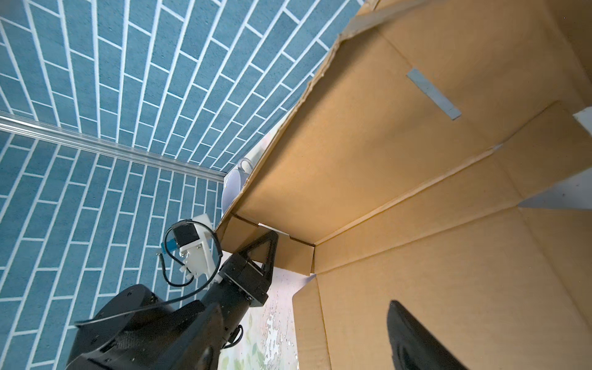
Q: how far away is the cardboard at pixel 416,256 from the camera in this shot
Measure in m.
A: 0.229
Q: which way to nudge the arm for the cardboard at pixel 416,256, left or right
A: right
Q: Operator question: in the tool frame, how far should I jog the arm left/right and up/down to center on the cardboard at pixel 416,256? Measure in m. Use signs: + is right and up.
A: (0.127, -0.074)
